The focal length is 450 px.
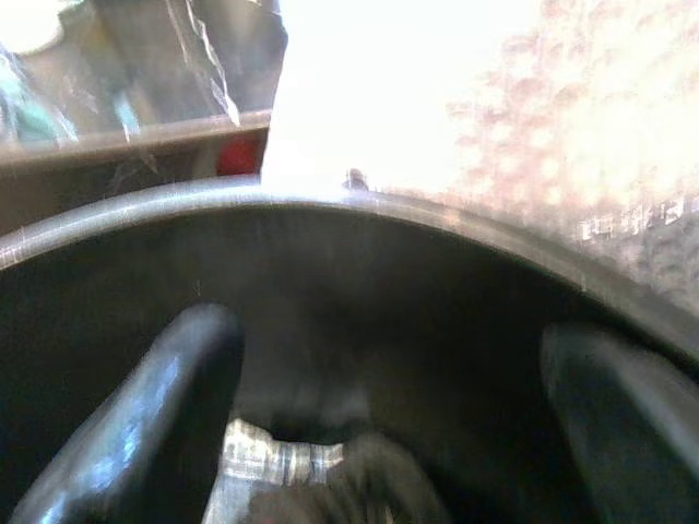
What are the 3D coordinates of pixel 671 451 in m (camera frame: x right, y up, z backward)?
(0.046, -0.027, -0.063)

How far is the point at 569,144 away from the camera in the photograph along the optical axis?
10.8cm

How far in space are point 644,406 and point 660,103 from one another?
69 millimetres

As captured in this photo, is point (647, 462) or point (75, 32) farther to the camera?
point (75, 32)

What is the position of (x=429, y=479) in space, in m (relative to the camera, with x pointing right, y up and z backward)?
(0.038, -0.106, -0.213)

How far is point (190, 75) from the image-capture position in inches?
14.67

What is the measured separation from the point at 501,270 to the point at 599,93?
4.8 cm

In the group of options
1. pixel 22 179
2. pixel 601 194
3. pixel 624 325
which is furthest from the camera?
pixel 22 179

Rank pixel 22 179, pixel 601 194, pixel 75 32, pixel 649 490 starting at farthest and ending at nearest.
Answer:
pixel 75 32, pixel 22 179, pixel 601 194, pixel 649 490

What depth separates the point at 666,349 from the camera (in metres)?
0.081

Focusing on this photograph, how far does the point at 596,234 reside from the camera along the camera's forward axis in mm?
123

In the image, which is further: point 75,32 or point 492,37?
point 75,32

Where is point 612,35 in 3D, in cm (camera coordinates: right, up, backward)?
(5.3, 4.6, -9.1)

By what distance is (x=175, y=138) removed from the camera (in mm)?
320

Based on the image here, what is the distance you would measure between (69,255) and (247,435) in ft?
0.497

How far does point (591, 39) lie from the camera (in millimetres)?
92

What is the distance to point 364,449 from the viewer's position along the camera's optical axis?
224 mm

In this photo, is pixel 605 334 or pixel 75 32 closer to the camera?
pixel 605 334

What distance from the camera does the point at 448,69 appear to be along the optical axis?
10.5 cm

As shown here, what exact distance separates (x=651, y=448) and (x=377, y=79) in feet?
0.328

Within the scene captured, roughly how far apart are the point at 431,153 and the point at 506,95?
0.026 metres

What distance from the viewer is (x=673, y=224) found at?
11.8 cm

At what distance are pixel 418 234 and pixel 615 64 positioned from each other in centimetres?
6.3
